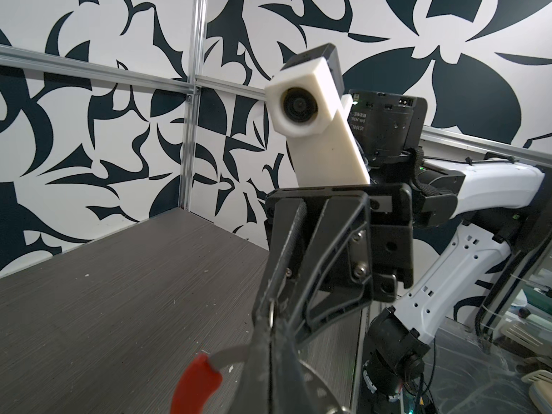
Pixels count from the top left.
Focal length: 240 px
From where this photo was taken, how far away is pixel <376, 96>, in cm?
Around 19.7 centimetres

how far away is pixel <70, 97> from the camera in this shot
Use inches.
Around 20.7 inches

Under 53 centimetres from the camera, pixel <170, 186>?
No

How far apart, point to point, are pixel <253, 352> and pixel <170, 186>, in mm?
Around 914 millimetres

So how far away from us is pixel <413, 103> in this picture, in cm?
Around 19.3 centimetres

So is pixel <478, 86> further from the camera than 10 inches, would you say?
Yes

